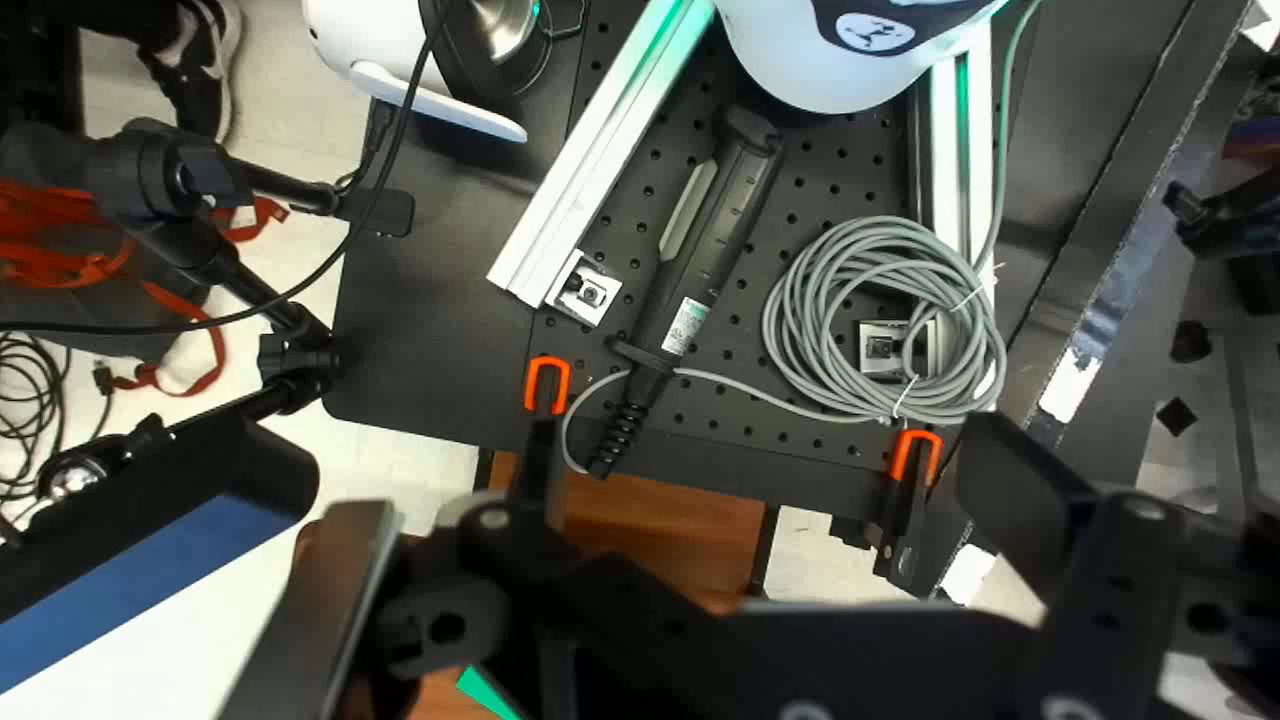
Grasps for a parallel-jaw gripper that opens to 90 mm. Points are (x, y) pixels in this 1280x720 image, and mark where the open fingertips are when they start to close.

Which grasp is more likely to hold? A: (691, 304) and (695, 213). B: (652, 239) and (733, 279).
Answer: B

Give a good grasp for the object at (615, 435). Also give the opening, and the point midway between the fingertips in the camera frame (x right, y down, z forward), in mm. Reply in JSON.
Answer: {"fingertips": [[633, 286], [713, 326]], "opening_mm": 62, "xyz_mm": [24, -38, 511]}

